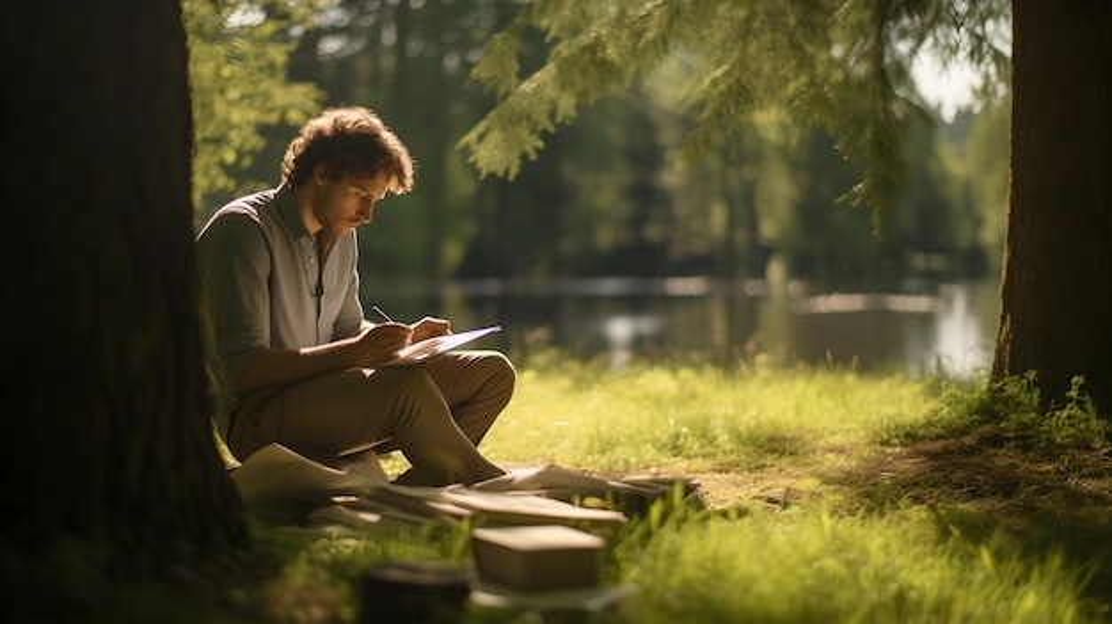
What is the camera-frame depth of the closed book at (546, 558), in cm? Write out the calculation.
Opposite edges: (473, 561), (603, 556)
True size parallel to the image plane ≈ 28.1 cm
Size in pixels = sqrt((603 - 473)^2 + (561 - 556)^2) = 130 px
Focal length ≈ 1470 px
Distance from the camera = focal length * true size / size in pixels = 1470 * 28.1 / 130 = 317.7 cm
